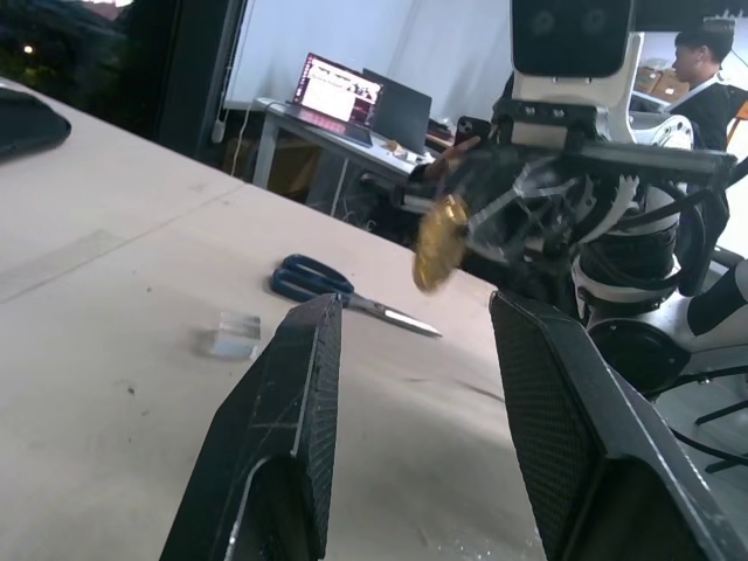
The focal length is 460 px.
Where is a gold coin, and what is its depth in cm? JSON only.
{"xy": [440, 248], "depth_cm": 10.2}
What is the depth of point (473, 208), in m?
0.115
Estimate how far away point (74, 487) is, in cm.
20.2
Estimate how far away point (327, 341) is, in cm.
8.3
